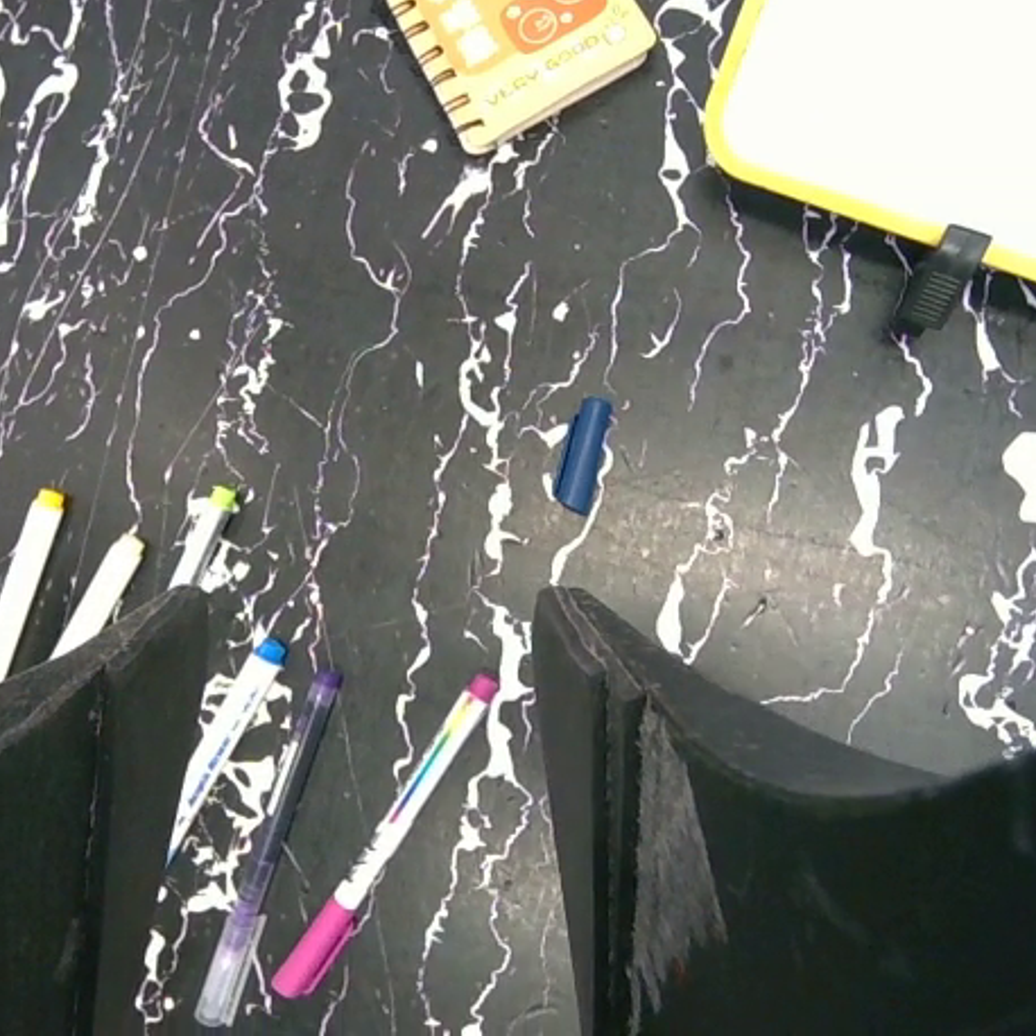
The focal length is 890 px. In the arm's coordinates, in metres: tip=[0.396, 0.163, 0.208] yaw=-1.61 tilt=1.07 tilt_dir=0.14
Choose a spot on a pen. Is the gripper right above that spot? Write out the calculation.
Pen: pixel (333, 928)
Where the gripper would land: (538, 624)
Error right in the image ≈ -0.077 m
Error up in the image ≈ -0.110 m
Image right, in the arm's axes = (cos(yaw), sin(yaw)) = (cos(-1.61), sin(-1.61)) = (-0.039, -0.999)
Image up, in the arm's axes = (-sin(yaw), cos(yaw)) = (0.999, -0.039)
Move = error right · image right + error up · image up = -0.077 · (-0.039, -0.999) + (-0.110) · (0.999, -0.039) = (-0.107, 0.081) m
New position = tip + move = (0.396, 0.163) + (-0.107, 0.081) = (0.289, 0.244) m
Length of the move = √((-0.107)² + 0.081²) = 0.134 m
Lined up (within 0.02 m)? 0.134 ≥ 0.02, so no
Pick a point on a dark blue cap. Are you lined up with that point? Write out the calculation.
Dark blue cap: pixel (575, 487)
Where the gripper would land: (538, 624)
Error right in the image ≈ 0.017 m
Error up in the image ≈ 0.049 m
Image right, in the arm's axes = (cos(yaw), sin(yaw)) = (cos(-1.61), sin(-1.61)) = (-0.039, -0.999)
Image up, in the arm's axes = (-sin(yaw), cos(yaw)) = (0.999, -0.039)
Move = error right · image right + error up · image up = 0.017 · (-0.039, -0.999) + 0.049 · (0.999, -0.039) = (0.048, -0.019) m
New position = tip + move = (0.396, 0.163) + (0.048, -0.019) = (0.444, 0.144) m
Length of the move = √(0.048² + (-0.019)²) = 0.052 m
Lined up (within 0.02 m)? 0.052 ≥ 0.02, so no
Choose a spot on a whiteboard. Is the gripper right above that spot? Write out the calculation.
Whiteboard: pixel (910, 91)
Where the gripper would land: (538, 624)
Error right in the image ≈ 0.126 m
Error up in the image ≈ 0.158 m
Image right, in the arm's axes = (cos(yaw), sin(yaw)) = (cos(-1.61), sin(-1.61)) = (-0.039, -0.999)
Image up, in the arm's axes = (-sin(yaw), cos(yaw)) = (0.999, -0.039)
Move = error right · image right + error up · image up = 0.126 · (-0.039, -0.999) + 0.158 · (0.999, -0.039) = (0.153, -0.132) m
New position = tip + move = (0.396, 0.163) + (0.153, -0.132) = (0.549, 0.031) m
Length of the move = √(0.153² + (-0.132)²) = 0.202 m
Lined up (within 0.02 m)? 0.202 ≥ 0.02, so no
